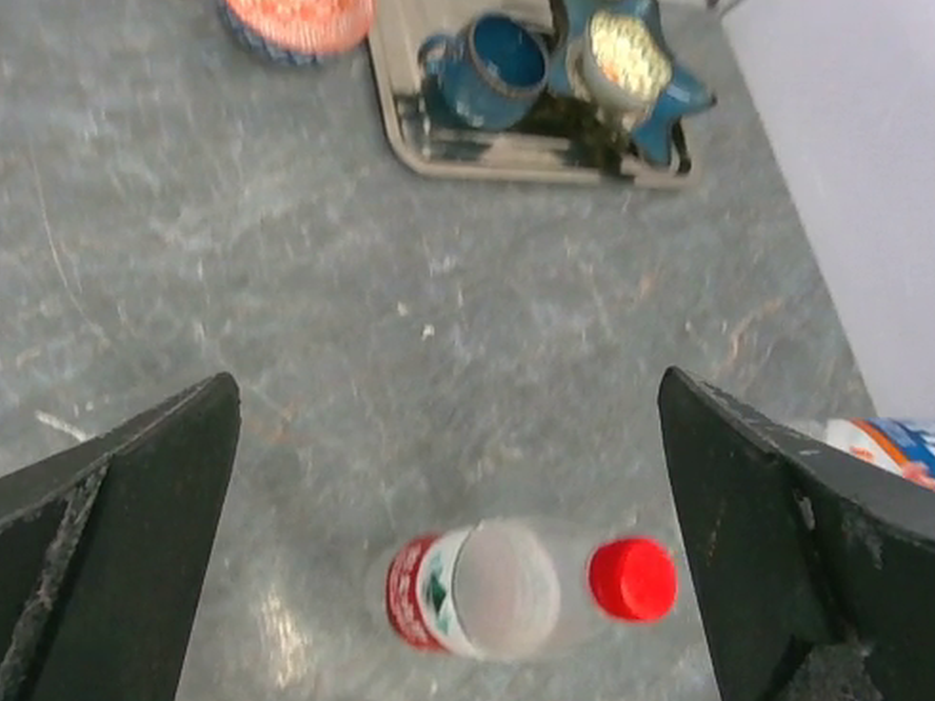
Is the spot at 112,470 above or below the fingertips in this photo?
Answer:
Below
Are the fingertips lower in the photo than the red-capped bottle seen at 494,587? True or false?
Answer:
False
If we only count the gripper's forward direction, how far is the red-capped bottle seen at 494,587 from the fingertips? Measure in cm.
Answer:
About 3.3cm
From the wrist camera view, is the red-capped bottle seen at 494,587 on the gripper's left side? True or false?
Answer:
False
